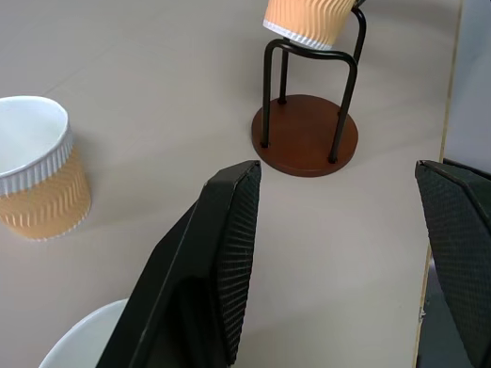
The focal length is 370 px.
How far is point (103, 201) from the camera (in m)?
0.309
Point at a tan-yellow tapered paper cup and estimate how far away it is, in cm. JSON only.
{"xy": [44, 198], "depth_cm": 24.5}
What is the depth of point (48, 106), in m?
0.259
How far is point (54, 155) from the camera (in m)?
0.234
